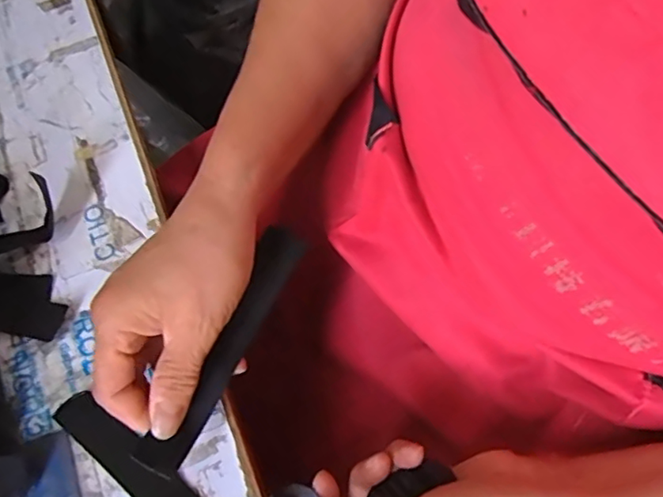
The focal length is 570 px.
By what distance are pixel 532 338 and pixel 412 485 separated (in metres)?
0.099

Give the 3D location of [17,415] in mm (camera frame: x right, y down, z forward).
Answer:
(-181, 97, 331)

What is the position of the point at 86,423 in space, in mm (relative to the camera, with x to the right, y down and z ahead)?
(-139, 99, 325)

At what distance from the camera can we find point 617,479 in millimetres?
270

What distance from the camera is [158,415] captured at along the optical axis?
28.9 centimetres

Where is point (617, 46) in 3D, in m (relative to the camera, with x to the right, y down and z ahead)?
(0.089, -0.063, 0.179)

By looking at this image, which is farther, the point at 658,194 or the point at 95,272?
the point at 95,272

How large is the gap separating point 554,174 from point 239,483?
9.00 inches

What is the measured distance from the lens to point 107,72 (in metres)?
0.420

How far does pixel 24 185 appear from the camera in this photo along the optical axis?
387mm

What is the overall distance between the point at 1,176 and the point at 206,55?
50.0cm

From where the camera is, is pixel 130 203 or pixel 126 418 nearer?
pixel 126 418

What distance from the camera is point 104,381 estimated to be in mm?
284

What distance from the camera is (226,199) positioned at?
29.1cm

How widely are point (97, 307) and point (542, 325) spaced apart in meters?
0.222

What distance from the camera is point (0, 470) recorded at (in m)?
0.303

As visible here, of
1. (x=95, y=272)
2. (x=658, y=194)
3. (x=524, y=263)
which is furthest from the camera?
(x=95, y=272)

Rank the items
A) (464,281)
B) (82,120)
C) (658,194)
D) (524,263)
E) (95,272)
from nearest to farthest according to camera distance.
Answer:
(658,194) < (524,263) < (464,281) < (95,272) < (82,120)

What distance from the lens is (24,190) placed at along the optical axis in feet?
1.268

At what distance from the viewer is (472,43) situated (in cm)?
27.4

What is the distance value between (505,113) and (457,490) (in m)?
0.179

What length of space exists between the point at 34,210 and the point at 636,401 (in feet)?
1.245
